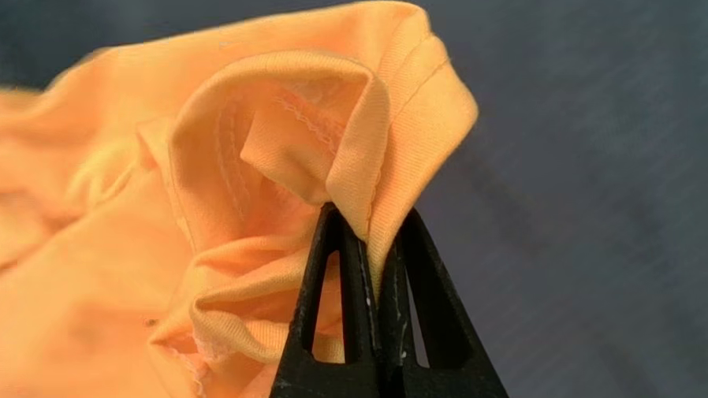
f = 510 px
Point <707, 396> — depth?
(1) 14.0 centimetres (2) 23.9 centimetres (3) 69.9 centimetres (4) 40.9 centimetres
2
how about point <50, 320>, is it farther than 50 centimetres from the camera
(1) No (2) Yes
1
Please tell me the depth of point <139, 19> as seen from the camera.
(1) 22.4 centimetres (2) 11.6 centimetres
1
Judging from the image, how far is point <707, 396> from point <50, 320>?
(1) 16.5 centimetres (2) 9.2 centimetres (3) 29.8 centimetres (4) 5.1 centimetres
3
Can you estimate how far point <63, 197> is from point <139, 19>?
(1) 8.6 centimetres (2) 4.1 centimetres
1
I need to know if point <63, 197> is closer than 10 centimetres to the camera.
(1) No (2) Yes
1
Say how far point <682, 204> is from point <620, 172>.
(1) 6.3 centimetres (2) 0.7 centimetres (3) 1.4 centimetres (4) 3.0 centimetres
4
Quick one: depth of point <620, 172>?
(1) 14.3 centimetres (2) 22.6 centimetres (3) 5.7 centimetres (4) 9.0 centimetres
2
